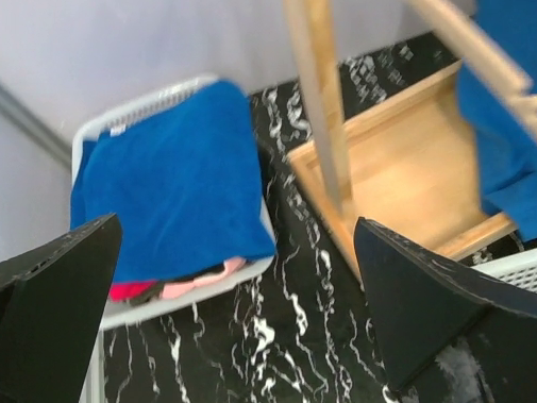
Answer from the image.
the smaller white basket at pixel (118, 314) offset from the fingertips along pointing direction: 114 millimeters
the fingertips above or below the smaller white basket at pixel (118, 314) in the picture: Above
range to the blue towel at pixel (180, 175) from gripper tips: 410 millimeters
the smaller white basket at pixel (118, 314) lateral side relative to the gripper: Left
